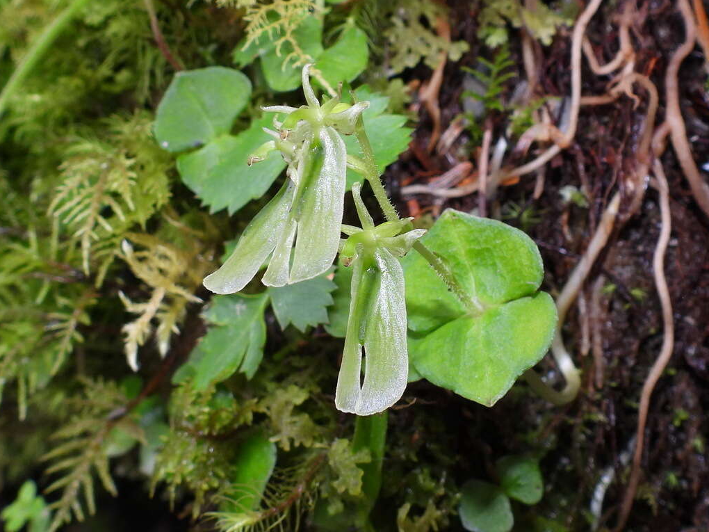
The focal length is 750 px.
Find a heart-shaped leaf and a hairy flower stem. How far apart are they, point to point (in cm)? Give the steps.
Heart-shaped leaf: pixel (493, 314), depth ≈ 6.0 cm
Hairy flower stem: pixel (375, 174), depth ≈ 5.2 cm
Gap across the image ≈ 1.4 cm
Depth gap = 6.0 - 5.2 = 0.8 cm
Distance = √(gap across the image² + depth gap²) = √(1.4² + 0.8²) = 1.6 cm
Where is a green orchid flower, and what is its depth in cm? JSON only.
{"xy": [375, 316], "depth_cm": 5.0}
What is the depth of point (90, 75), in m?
0.084
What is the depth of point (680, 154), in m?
0.075
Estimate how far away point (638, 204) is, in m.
0.074
